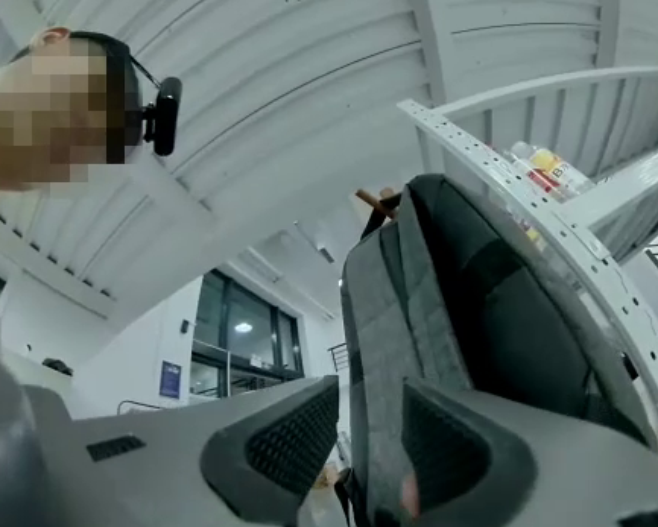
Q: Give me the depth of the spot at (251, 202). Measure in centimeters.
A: 159
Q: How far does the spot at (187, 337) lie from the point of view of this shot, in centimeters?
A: 308
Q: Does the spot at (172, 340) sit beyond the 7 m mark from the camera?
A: No.
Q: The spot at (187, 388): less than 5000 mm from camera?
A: Yes.
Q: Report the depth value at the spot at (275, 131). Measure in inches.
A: 53
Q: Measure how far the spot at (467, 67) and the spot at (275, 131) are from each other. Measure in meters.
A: 1.33
